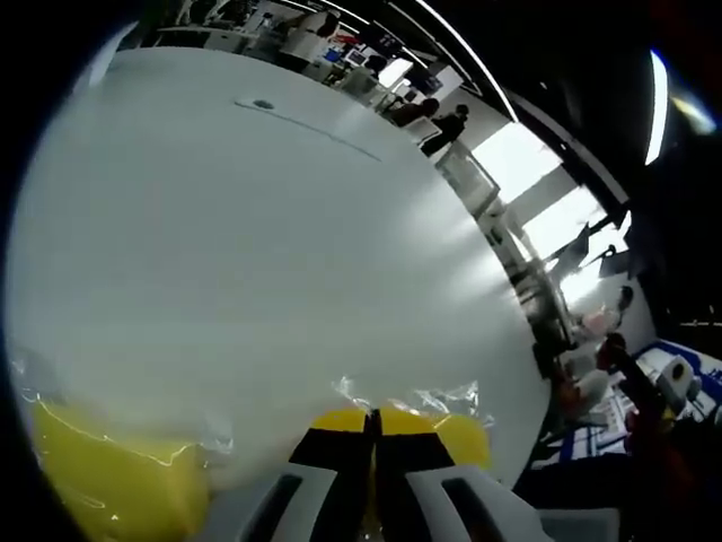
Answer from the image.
[INFO] the spot at pixel x=350, y=121 range from camera: 457mm
[INFO] the spot at pixel x=298, y=258 range from camera: 164mm
[INFO] the spot at pixel x=557, y=180 range from camera: 3188mm
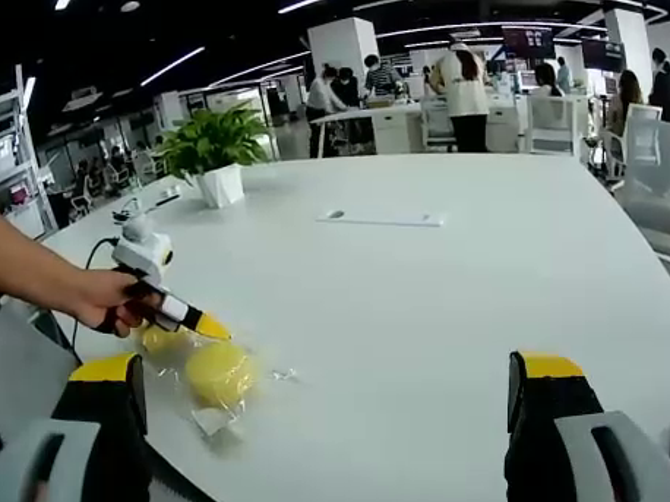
[INFO] the spot at pixel x=142, y=125 range from camera: 5410mm
[INFO] the spot at pixel x=290, y=420 range from camera: 279mm
[INFO] the spot at pixel x=369, y=360 range from camera: 336mm
